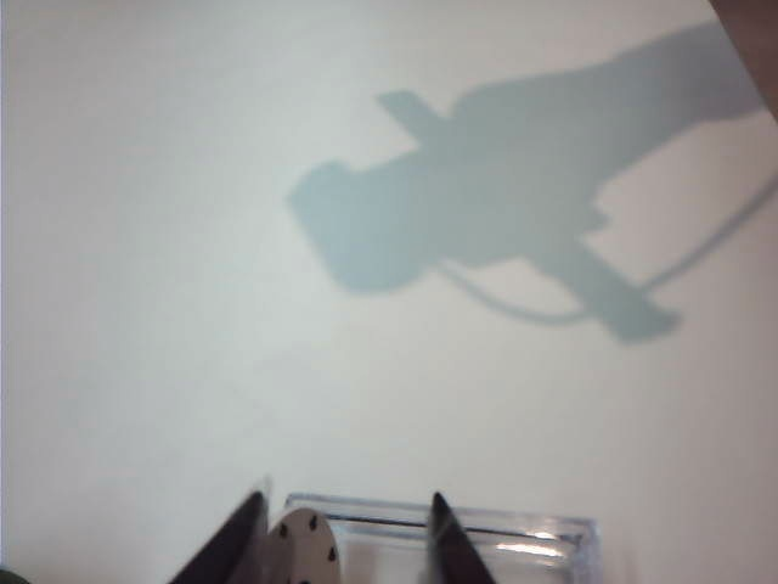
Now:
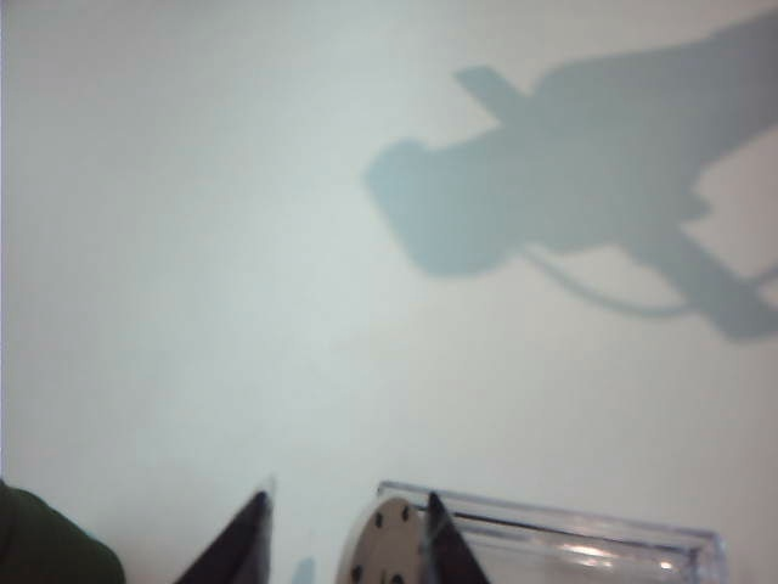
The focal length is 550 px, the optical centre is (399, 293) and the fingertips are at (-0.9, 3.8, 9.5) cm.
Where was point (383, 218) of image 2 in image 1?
[307, 238]
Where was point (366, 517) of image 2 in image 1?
[271, 528]
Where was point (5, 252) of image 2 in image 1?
out of view
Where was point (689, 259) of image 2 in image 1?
[588, 269]
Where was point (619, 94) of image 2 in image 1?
[530, 115]
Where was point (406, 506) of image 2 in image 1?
[314, 516]
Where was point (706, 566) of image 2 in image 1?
[584, 550]
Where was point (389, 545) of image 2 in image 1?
[295, 554]
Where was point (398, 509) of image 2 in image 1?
[304, 519]
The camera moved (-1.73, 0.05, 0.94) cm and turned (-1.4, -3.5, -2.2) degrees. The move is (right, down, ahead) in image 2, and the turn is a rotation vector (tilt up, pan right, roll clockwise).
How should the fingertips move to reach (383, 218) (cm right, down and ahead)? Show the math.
Same point in image 1: (307, 238)
Lens distortion: small
Without the rotation = (307, 238) rotated by (1.4, 3.5, 2.2) degrees = (343, 222)
Parallax in x = 343 − 383 = -40 px
Pixels from centre = 343 − 399 = -56 px
Depth = (focal length × move right − pixels from centre × move ahead) / parallax = (550 × (-1.73) − (-56) × 0.94) / (-40) = (-951.5 − (-52.64)) / (-40) = -898.86 / (-40) = 22.5 cm
Right of the camera = (x − centre x) × depth / focal length = (383 − 399) × 22.5 / 550 = -0.7 cm
Down from the camera = (y − centre y) × depth / focal length = (218 − 293) × 22.5 / 550 = -3.1 cm
From the fingertips = (right, down, depth) − fingertips = (-0.7, -3.1, 22.5) − (-0.9, 3.8, 9.5) = (0.2, -6.9, 13.0) cm
Would closing now pinch that exact spot? no
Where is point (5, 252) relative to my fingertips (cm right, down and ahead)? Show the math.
Same point in image 1: out of view, so can't triangulate
Depth ≈ 25.2 cm
Right of the camera ≈ -17.9 cm
Down from the camera ≈ -1.9 cm
From the fingertips = (right, down, depth) − fingertips = (-17.9, -1.9, 25.2) − (-0.9, 3.8, 9.5) = (-17.0, -5.7, 15.7) cm
Would closing now pinch that exact spot? no
